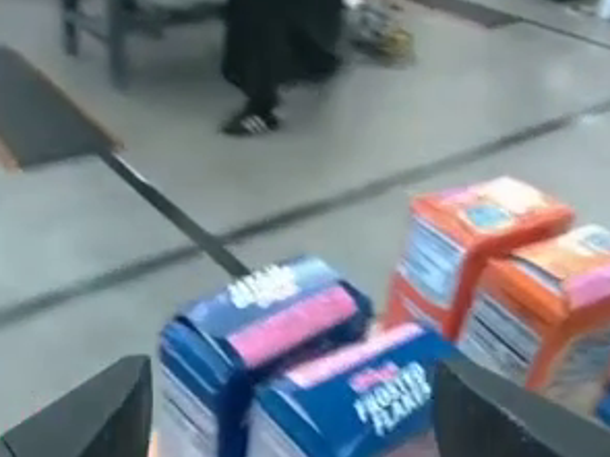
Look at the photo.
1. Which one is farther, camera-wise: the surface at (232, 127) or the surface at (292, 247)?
surface at (232, 127)
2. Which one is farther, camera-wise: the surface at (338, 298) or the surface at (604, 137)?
surface at (604, 137)
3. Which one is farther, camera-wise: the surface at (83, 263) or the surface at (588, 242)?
surface at (83, 263)
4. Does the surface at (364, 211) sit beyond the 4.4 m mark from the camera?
No
